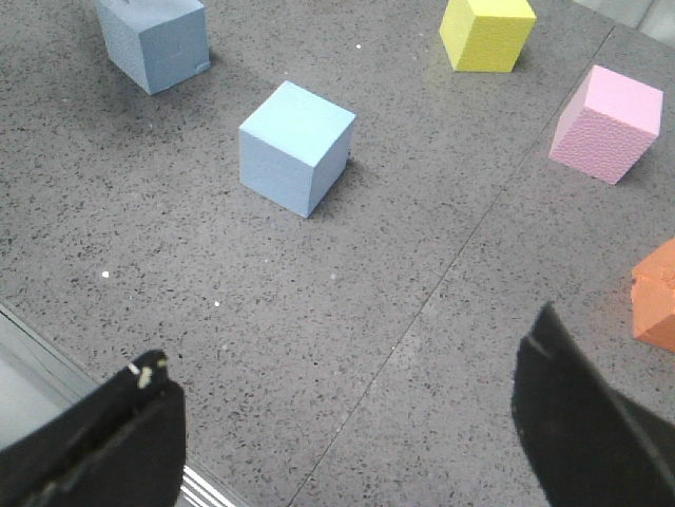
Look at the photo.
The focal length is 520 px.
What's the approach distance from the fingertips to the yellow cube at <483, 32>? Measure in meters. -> 0.415
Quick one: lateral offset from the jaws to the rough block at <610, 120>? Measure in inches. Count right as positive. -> 8.3
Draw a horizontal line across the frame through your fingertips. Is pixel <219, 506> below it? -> yes
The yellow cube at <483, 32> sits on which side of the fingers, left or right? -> right
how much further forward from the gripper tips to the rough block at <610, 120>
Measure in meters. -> 0.321
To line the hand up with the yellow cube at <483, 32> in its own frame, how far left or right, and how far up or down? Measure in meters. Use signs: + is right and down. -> 0.130, -0.082
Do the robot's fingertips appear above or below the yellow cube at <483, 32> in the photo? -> below
